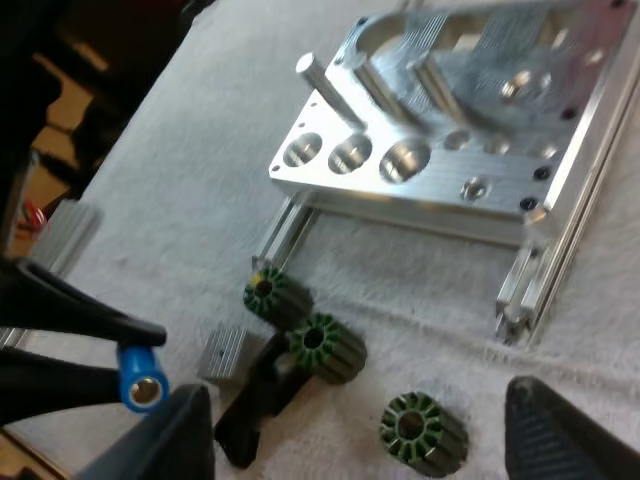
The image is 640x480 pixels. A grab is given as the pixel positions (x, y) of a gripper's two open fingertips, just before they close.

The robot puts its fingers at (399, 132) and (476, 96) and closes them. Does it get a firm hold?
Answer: No

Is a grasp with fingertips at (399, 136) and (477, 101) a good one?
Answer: No

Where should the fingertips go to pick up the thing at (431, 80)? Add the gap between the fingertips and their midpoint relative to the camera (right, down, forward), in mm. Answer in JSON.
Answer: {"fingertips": [[407, 101], [463, 81]], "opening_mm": 42, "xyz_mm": [75, -110, 427]}

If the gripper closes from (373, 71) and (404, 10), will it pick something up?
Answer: No

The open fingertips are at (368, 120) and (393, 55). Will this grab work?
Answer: Yes

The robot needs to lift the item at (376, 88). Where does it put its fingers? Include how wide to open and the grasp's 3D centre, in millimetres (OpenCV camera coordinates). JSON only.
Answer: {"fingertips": [[356, 104], [397, 74]], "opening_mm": 38, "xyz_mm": [37, -121, 462]}

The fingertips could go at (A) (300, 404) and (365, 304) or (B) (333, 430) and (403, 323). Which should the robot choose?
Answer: A

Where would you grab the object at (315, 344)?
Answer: [[310, 390], [361, 320]]

